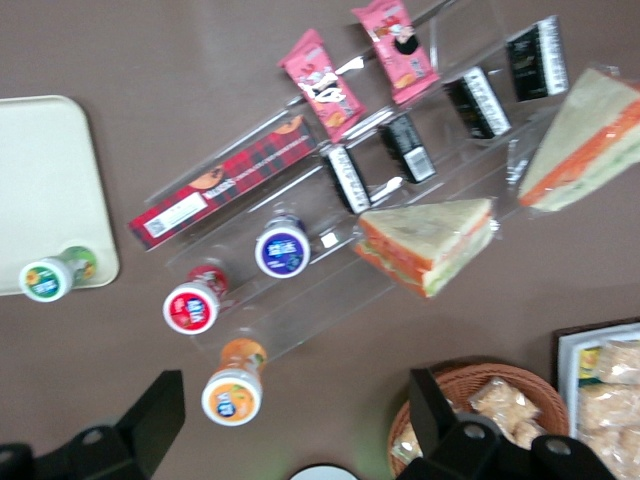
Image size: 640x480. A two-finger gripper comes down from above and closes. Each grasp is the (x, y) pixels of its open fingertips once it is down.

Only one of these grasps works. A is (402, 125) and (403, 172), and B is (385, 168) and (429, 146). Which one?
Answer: B

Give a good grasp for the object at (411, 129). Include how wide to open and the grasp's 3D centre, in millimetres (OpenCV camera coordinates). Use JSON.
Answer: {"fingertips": [[383, 161], [423, 137]], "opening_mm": 52, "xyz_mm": [88, -102, 433]}

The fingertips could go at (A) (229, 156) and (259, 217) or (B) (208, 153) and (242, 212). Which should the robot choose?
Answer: B

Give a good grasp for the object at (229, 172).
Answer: [[211, 160], [241, 205]]

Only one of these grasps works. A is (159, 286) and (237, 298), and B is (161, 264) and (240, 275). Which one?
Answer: A

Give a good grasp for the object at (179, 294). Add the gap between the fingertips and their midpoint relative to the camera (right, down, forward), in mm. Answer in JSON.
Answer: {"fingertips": [[168, 282], [226, 317]], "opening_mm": 75, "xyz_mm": [-141, 67, 429]}

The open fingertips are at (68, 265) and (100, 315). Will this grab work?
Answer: No

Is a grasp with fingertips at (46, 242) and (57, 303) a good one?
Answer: Yes

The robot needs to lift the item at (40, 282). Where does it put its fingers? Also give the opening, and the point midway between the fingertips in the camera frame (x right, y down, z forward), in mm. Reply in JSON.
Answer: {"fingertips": [[40, 250], [75, 297]], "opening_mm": 74, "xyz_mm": [-353, 45, 507]}

